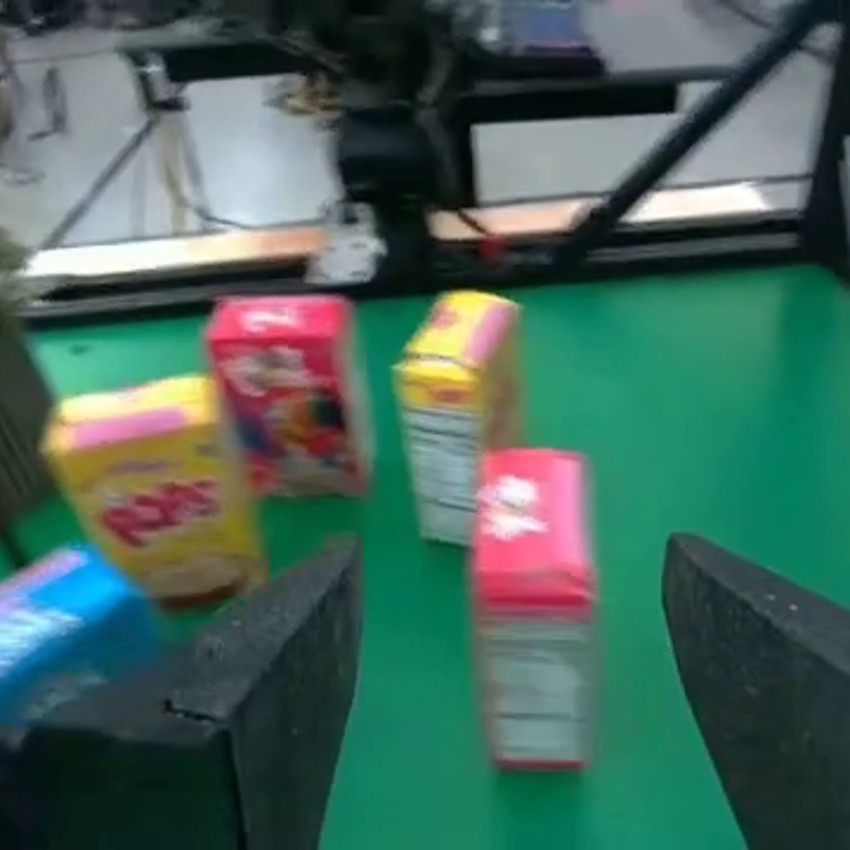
Measuring x from the photo's centre, increasing to the right, is the yellow box @ x=138, y=447's horizontal error positive or negative?
negative
Which half of the photo should I crop off to keep the blue cereal box @ x=57, y=629, left or right?
right
If the left and right halves of the photo were swapped, would the yellow box @ x=138, y=447 end up in the right half?
yes
